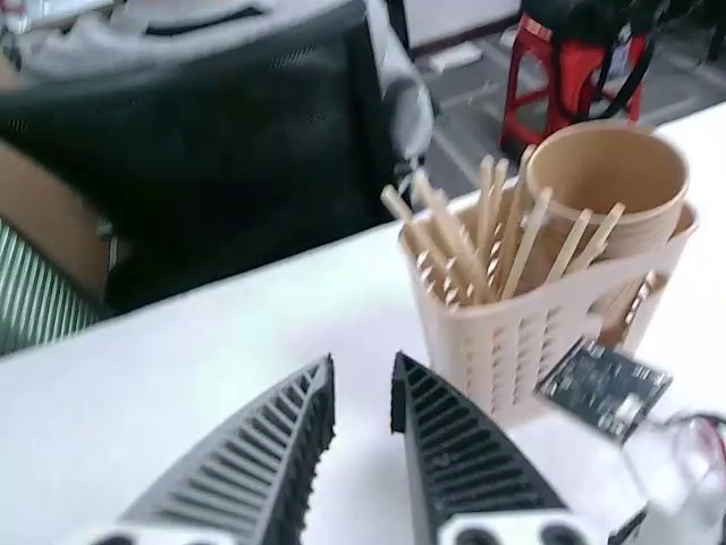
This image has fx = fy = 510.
**Question:** What's the difference between how far the surface at (518, 119) is and how far the surface at (596, 19) is from the camera?
**Answer:** 16.4 inches

**Question:** Estimate the real-world distance between the surface at (482, 223) and the surface at (322, 471).
**Answer:** 7.6 inches

**Question:** Is the surface at (482, 223) less than 5 inches away from where the picture was taken? (Y/N)
**Answer:** N

**Question:** Please determine whether the surface at (644, 89) is closer to the camera than the surface at (324, 514). (Y/N)
**Answer:** N

**Question:** Need to know the nearer one: the surface at (227, 514) or the surface at (322, 471).
**Answer:** the surface at (227, 514)

**Question:** What is the Euclidean distance between the surface at (324, 514) and the surface at (518, 119)?
**Answer:** 64.3 inches

**Question:** Straight-line distance, the surface at (644, 89) to the surface at (227, 514)?
**Answer:** 84.0 inches

